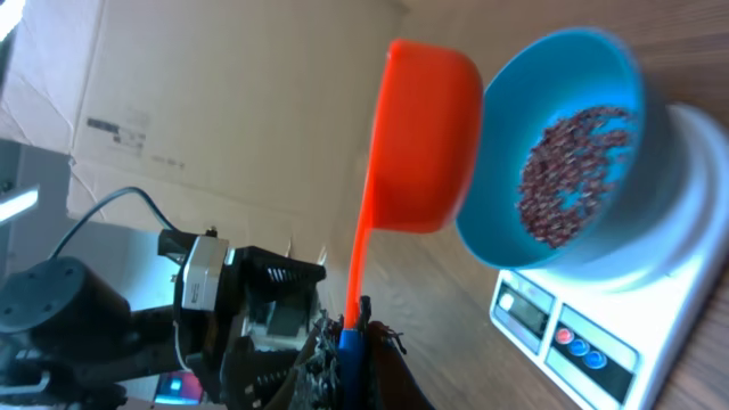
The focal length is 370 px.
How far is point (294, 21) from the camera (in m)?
0.884
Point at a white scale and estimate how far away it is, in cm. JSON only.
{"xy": [600, 329], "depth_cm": 25.7}
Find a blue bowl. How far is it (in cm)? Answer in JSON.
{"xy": [573, 73], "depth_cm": 27.1}
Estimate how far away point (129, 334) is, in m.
0.287
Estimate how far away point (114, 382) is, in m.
0.297
